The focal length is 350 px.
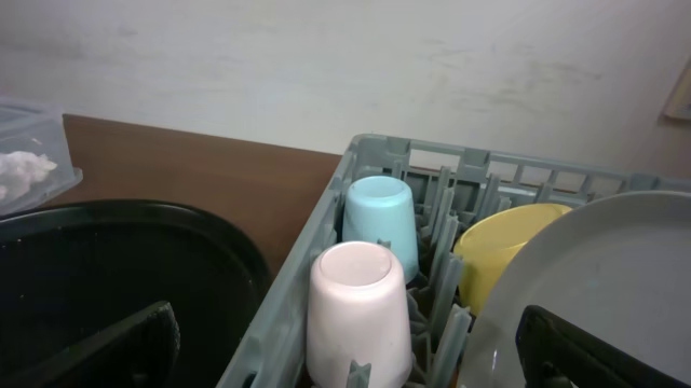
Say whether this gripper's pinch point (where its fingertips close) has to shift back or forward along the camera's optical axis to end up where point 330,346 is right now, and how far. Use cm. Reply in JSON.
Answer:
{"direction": "forward", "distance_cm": 11.6}

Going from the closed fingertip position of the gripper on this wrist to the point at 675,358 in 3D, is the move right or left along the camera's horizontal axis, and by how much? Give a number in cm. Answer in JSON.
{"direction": "right", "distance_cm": 15.2}

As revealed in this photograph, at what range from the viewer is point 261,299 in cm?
30.9

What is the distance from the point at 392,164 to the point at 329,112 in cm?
20.5

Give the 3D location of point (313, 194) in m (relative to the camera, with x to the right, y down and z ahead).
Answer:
(-0.042, 0.002, 0.509)

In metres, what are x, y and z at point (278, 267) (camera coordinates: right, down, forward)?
(-0.067, 0.077, 0.364)

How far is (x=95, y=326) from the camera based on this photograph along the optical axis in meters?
0.280

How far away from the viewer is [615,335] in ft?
0.594

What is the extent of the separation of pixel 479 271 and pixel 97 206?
0.416m

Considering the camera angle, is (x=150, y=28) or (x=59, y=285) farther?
(x=150, y=28)

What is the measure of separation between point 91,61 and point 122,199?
1.349 ft

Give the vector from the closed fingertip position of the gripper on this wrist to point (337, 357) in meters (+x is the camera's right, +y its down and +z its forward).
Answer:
(-0.003, 0.064, 0.116)

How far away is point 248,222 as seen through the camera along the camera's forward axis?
17.04 inches

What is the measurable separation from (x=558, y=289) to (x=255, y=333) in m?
0.179

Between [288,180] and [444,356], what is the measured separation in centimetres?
37.4

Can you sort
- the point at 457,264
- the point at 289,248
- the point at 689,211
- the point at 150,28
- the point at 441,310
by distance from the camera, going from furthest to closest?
the point at 150,28 → the point at 289,248 → the point at 441,310 → the point at 457,264 → the point at 689,211

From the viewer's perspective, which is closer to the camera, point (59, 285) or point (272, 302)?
point (272, 302)

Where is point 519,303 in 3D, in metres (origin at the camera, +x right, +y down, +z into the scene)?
(0.115, 0.072, 0.226)

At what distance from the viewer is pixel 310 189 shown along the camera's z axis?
521mm

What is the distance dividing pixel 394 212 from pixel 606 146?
45.6cm

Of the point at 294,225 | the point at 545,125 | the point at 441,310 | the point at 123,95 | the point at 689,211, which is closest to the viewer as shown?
the point at 689,211

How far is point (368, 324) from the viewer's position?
20.0cm

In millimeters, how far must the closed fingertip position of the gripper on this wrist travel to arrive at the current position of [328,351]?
134

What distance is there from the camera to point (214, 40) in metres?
0.591

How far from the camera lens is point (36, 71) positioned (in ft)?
2.260

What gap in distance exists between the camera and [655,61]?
1.577 feet

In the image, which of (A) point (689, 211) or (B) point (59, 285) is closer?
(A) point (689, 211)
